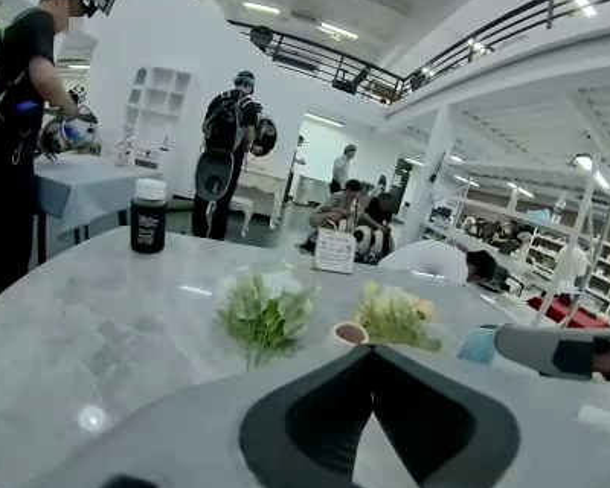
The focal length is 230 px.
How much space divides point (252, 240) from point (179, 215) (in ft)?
3.895

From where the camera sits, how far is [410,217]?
2823 millimetres

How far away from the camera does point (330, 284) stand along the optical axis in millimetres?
584

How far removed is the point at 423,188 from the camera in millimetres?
2670

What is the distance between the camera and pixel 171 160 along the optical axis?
10.179 ft

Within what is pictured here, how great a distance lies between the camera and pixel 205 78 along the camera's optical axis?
282.2 centimetres

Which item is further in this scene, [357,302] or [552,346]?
[357,302]

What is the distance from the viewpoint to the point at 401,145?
4.809 meters

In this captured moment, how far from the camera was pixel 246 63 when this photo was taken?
291.8 centimetres

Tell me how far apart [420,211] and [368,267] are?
241.0cm

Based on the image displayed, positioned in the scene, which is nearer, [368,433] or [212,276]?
[368,433]

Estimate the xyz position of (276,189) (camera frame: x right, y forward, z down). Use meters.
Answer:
(-0.410, 3.274, -0.756)

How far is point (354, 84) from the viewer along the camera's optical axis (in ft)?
13.759

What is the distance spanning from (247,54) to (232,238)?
8.847ft

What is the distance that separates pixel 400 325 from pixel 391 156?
5.419 metres

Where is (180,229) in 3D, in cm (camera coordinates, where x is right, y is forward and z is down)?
(-143.9, 265.6, -15.3)

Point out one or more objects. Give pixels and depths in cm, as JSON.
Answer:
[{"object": "white flowers", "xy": [266, 310], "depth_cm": 31.6}]

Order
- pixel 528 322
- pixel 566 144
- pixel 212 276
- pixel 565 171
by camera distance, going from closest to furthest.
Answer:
1. pixel 212 276
2. pixel 565 171
3. pixel 528 322
4. pixel 566 144
